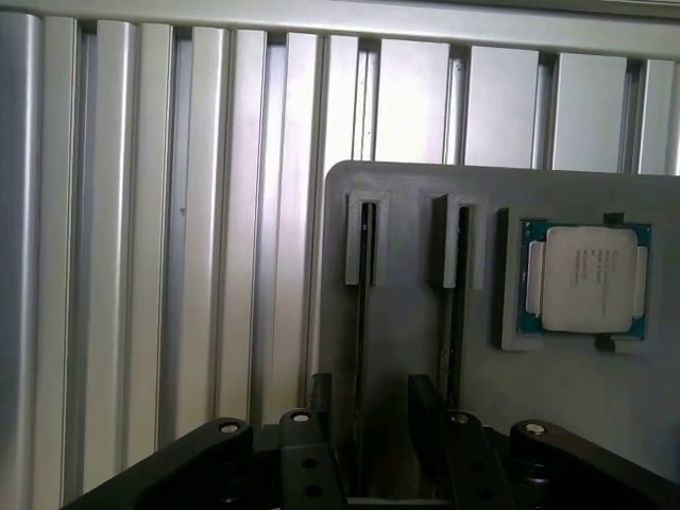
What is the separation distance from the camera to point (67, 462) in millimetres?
181

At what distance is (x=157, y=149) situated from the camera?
179 mm

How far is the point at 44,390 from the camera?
0.590 feet

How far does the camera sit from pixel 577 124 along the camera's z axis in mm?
183

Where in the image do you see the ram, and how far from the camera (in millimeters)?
(363, 298), 165 millimeters

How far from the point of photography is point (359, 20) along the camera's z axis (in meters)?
0.178

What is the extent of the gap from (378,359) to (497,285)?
5.9 centimetres

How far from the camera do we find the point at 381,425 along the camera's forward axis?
178 millimetres

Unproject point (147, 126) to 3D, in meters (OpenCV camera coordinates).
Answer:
(-0.083, -0.057, 0.178)

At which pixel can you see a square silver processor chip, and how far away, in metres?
(585, 277), 0.165 metres

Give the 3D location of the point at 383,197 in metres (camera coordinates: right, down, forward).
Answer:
(0.016, -0.023, 0.153)

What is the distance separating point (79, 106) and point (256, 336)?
126 millimetres

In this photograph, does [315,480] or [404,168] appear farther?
[404,168]

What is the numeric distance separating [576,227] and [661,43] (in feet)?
0.323

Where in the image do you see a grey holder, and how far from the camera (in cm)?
(410, 330), 17.7 cm

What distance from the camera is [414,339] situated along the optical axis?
0.582 feet

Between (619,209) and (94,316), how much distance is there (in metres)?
0.231

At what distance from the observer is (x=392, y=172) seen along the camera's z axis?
0.575ft

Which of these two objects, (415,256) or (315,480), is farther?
(415,256)

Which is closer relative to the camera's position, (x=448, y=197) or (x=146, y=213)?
(x=448, y=197)
